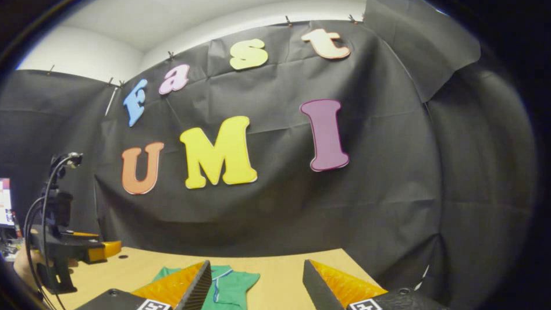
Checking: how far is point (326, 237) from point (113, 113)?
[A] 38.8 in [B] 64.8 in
[B] 64.8 in
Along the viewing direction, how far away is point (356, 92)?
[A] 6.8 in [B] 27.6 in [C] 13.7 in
[B] 27.6 in
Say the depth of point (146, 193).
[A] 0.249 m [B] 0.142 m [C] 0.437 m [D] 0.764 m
[D] 0.764 m
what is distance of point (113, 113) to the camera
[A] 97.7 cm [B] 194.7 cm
[A] 97.7 cm
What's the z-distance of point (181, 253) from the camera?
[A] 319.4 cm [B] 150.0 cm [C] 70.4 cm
[C] 70.4 cm
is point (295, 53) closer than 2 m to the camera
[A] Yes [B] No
[A] Yes
